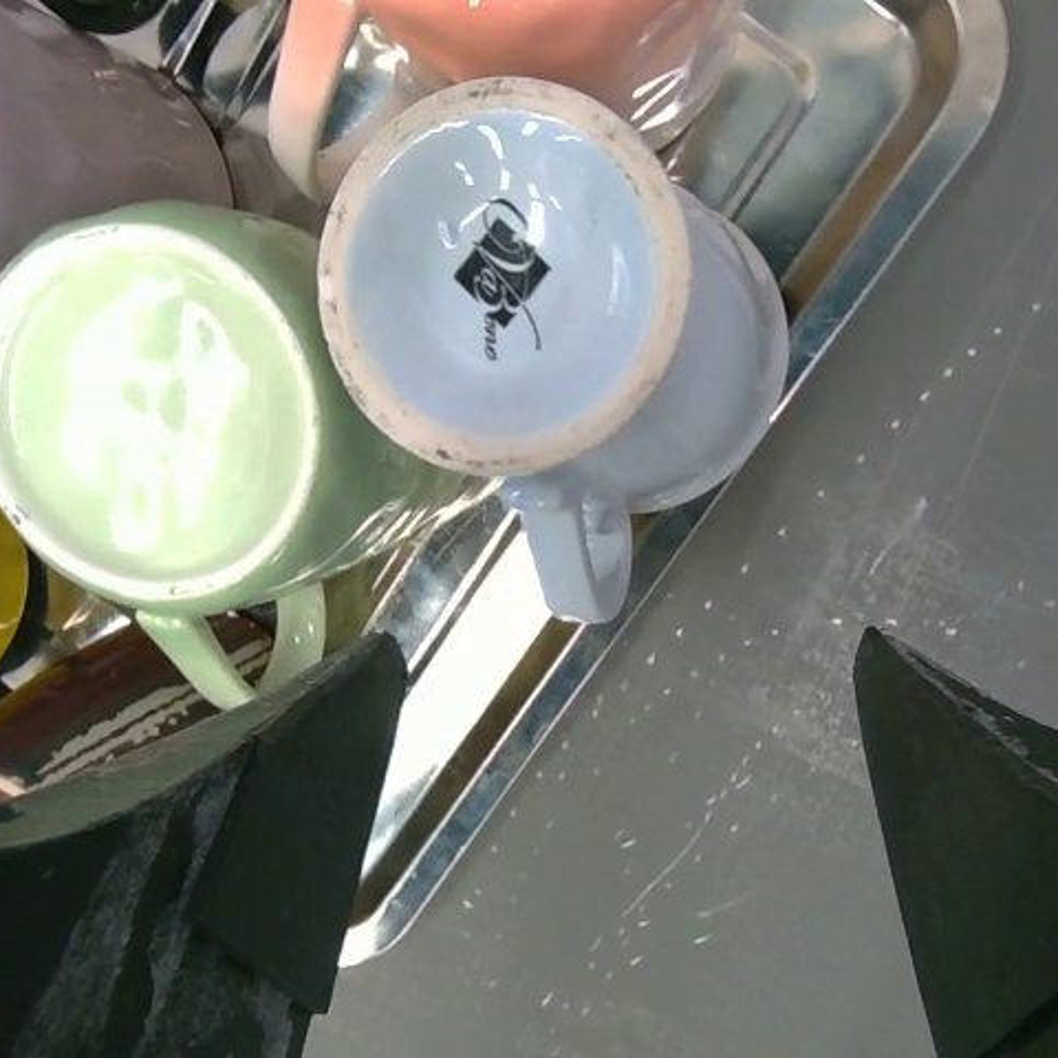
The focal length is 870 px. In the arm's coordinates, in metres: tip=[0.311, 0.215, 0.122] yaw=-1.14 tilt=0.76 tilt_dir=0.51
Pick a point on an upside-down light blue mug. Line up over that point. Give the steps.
Upside-down light blue mug: at (541, 287)
Where the gripper would land: (658, 567)
Offset right in the image ≈ -0.016 m
Offset up in the image ≈ 0.063 m
Image right, in the arm's axes = (cos(yaw), sin(yaw)) = (cos(-1.14), sin(-1.14)) = (0.418, -0.909)
Image up, in the arm's axes = (-sin(yaw), cos(yaw)) = (0.909, 0.418)
Move = offset right · image right + offset up · image up = -0.016 · (0.418, -0.909) + 0.063 · (0.909, 0.418) = (0.051, 0.041) m
Target = tip + move = (0.311, 0.215) + (0.051, 0.041) = (0.362, 0.256) m
Distance to move = √(0.051² + 0.041²) = 0.065 m
Lined up already (within 0.02 m)? 0.065 ≥ 0.02, so no
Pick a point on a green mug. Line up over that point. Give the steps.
Green mug: at (155, 397)
Where the gripper would land: (658, 567)
Offset right in the image ≈ -0.092 m
Offset up in the image ≈ 0.044 m
Image right, in the arm's axes = (cos(yaw), sin(yaw)) = (cos(-1.14), sin(-1.14)) = (0.418, -0.909)
Image up, in the arm's axes = (-sin(yaw), cos(yaw)) = (0.909, 0.418)
Move = offset right · image right + offset up · image up = -0.092 · (0.418, -0.909) + 0.044 · (0.909, 0.418) = (0.002, 0.102) m
Target = tip + move = (0.311, 0.215) + (0.002, 0.102) = (0.313, 0.317) m
Distance to move = √(0.002² + 0.102²) = 0.102 m
Lined up already (within 0.02 m)? 0.102 ≥ 0.02, so no
